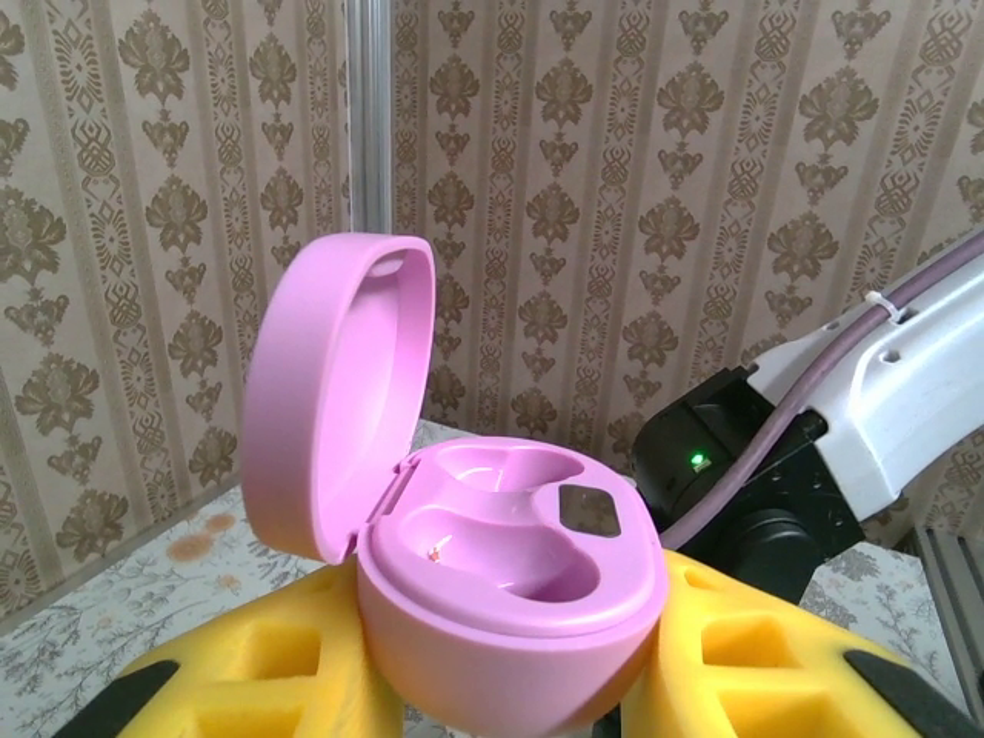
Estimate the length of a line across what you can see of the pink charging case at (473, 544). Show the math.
True span ~ 6.3 cm
Endpoints: (271, 305), (611, 708)
Apparent span = sqrt((611 - 271)**2 + (708 - 305)**2) = 527 px
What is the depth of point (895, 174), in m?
0.576
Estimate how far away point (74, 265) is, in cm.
50.0
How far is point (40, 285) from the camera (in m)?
0.480
